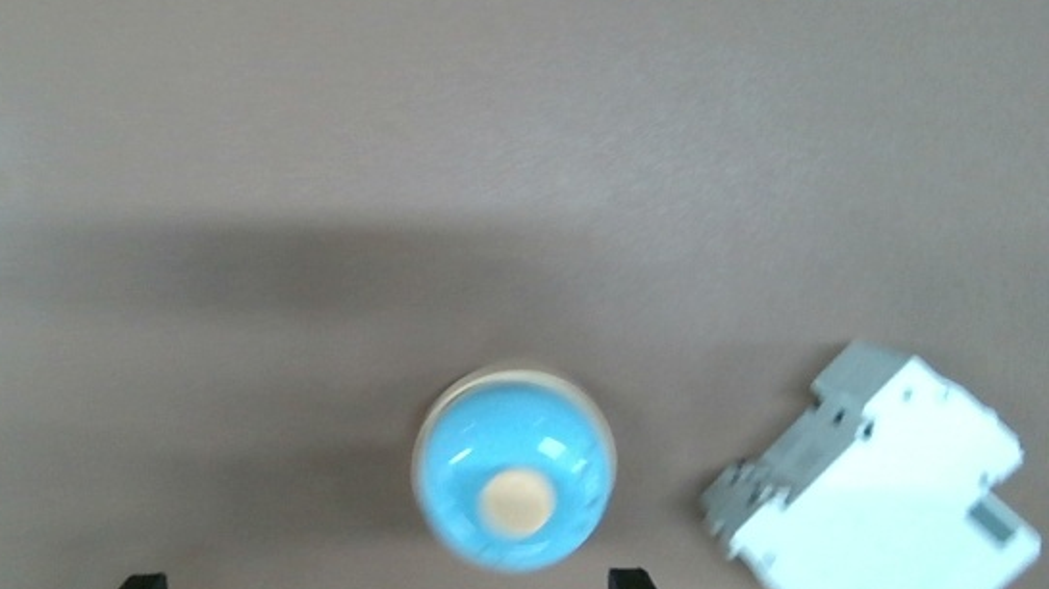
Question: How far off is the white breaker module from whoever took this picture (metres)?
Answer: 0.211 meters

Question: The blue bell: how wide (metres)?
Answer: 0.062 meters

